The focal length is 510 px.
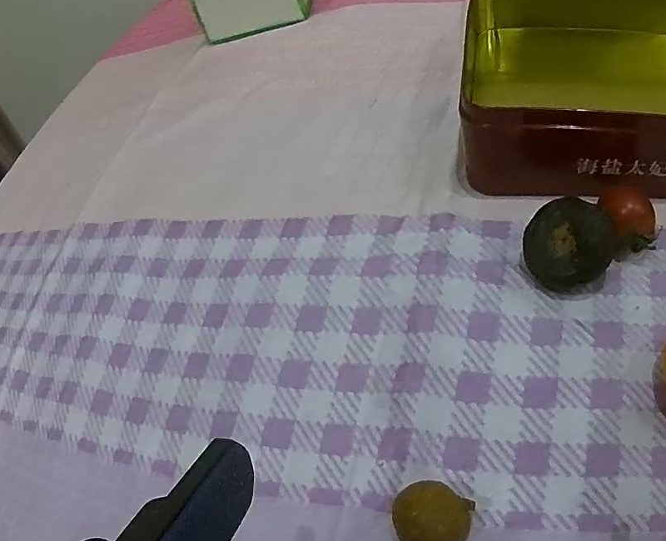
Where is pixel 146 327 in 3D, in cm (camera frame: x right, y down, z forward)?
(-9.8, 2.8, 25.4)

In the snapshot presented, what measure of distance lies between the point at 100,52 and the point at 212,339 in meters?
0.703

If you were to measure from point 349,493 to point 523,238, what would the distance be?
0.123 meters

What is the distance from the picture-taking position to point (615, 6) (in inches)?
11.37

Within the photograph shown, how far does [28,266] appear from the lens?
12.79 inches

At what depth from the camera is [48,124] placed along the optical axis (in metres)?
0.465

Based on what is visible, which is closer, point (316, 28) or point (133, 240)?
point (133, 240)

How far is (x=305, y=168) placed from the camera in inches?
11.44

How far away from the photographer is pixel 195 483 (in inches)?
3.52

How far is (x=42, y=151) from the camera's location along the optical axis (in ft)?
1.401

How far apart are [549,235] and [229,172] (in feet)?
0.645

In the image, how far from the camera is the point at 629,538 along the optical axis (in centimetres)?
13.4

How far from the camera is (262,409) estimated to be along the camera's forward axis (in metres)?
0.208

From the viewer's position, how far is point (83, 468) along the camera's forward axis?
0.217m

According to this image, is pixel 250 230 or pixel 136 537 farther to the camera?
pixel 250 230

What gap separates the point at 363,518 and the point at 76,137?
1.334 ft

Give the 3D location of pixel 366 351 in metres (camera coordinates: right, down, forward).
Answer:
(0.013, 0.033, 0.209)

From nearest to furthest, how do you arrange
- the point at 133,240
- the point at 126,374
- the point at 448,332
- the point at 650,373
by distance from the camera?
the point at 650,373 < the point at 448,332 < the point at 126,374 < the point at 133,240

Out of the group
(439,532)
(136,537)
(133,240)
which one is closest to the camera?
(136,537)

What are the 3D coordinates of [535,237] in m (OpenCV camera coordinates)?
(0.081, -0.014, 0.194)

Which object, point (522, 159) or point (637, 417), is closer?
point (637, 417)

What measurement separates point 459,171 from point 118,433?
8.43 inches

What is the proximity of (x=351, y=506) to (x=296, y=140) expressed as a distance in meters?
0.215
